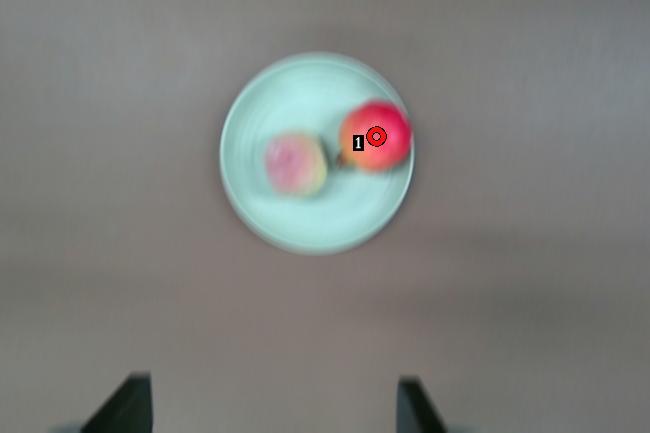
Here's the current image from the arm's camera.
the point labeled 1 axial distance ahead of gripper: 29 cm
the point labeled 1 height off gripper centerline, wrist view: 13 cm up
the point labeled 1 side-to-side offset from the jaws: 9 cm right
